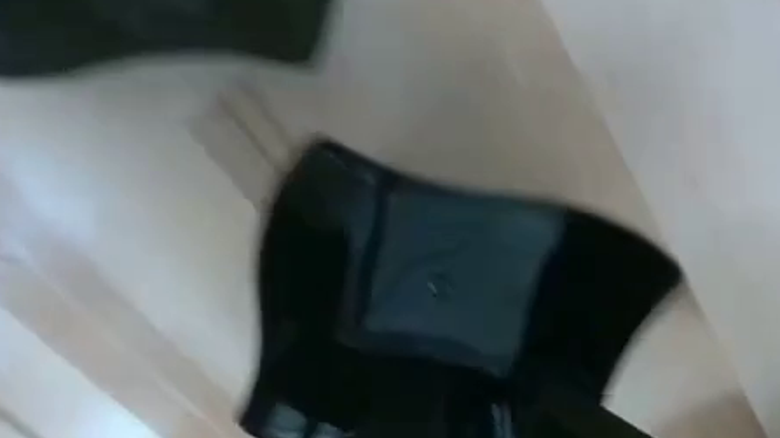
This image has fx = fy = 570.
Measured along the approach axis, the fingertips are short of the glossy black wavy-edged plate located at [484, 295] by 4.6 cm.
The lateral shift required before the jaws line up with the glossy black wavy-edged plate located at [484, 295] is 0.5 cm to the right.
